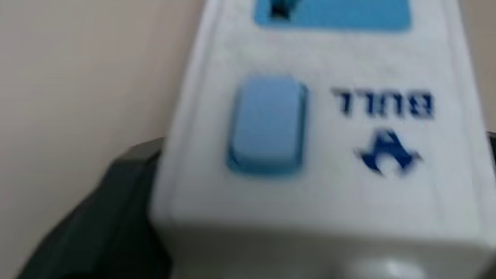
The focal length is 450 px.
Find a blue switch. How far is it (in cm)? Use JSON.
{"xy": [266, 137], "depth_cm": 7.1}
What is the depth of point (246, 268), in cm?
7.8
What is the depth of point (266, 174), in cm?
7.0
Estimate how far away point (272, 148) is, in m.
0.070
